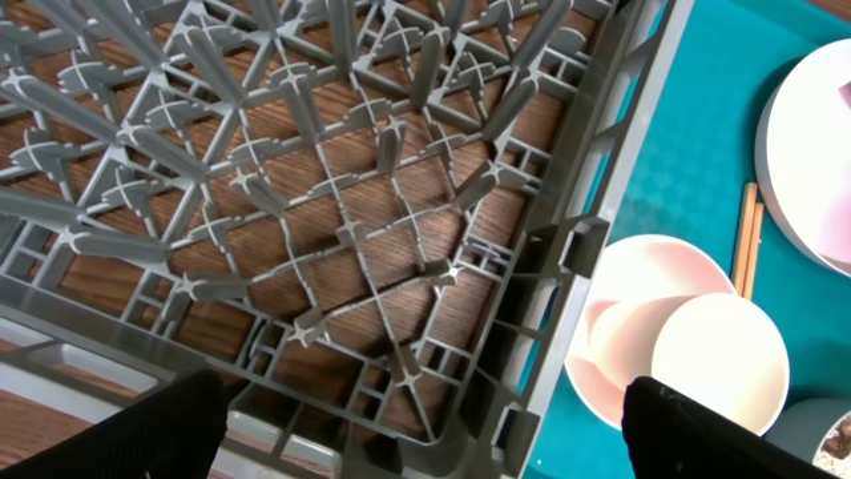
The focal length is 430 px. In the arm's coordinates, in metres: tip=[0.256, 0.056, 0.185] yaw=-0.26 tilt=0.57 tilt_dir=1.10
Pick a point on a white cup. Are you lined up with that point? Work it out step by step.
White cup: at (720, 359)
Where the gripper would land: (386, 323)
Error right in the picture ≈ 0.166 m
Error up in the picture ≈ -0.012 m
Picture right, in the arm's axes = (cos(yaw), sin(yaw)) = (cos(-0.26), sin(-0.26)) = (0.966, -0.257)
Picture up, in the arm's axes = (-sin(yaw), cos(yaw)) = (0.257, 0.966)
Move = error right * picture right + error up * picture up = 0.166 * (0.966, -0.257) + (-0.012) * (0.257, 0.966) = (0.157, -0.054) m
Goal = tip + move = (0.256, 0.056) + (0.157, -0.054) = (0.413, 0.002) m
Length of the move = sqrt(0.157^2 + (-0.054)^2) = 0.166 m
Lined up (within 0.02 m)? 0.166 >= 0.02, so no
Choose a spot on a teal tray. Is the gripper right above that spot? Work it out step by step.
Teal tray: at (678, 147)
Where the gripper would land: (386, 323)
Error right in the picture ≈ 0.214 m
Error up in the picture ≈ 0.128 m
Picture right, in the arm's axes = (cos(yaw), sin(yaw)) = (cos(-0.26), sin(-0.26)) = (0.966, -0.257)
Picture up, in the arm's axes = (-sin(yaw), cos(yaw)) = (0.257, 0.966)
Move = error right * picture right + error up * picture up = 0.214 * (0.966, -0.257) + 0.128 * (0.257, 0.966) = (0.240, 0.069) m
Goal = tip + move = (0.256, 0.056) + (0.240, 0.069) = (0.496, 0.125) m
Length of the move = sqrt(0.240^2 + 0.069^2) = 0.250 m
Lined up (within 0.02 m)? 0.250 >= 0.02, so no
